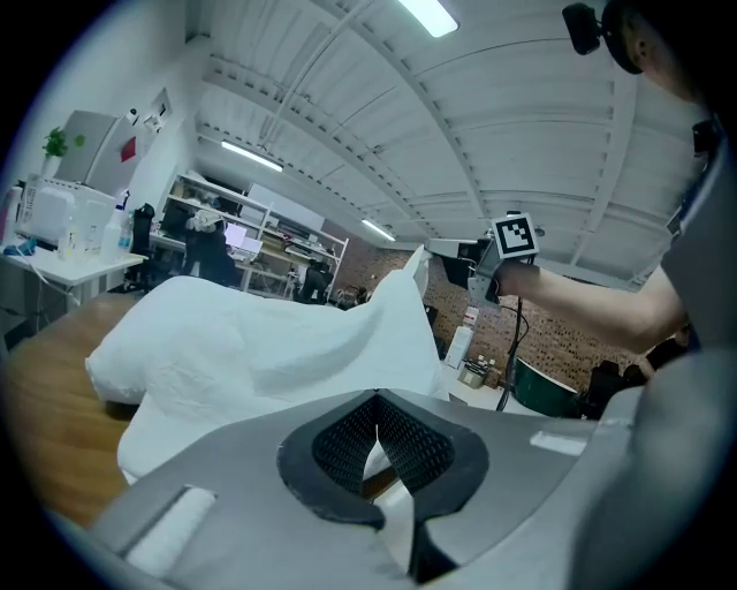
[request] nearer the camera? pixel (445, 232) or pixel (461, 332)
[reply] Pixel (461, 332)
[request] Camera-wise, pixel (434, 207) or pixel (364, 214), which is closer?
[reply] Pixel (434, 207)
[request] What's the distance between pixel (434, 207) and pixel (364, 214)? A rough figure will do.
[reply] 7 feet
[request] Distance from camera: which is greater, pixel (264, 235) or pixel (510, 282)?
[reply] Pixel (264, 235)
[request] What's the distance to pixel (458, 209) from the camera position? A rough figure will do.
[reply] 9 feet
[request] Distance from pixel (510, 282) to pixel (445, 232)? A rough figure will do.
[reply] 14 feet
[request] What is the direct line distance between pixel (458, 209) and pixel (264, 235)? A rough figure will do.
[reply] 12 feet
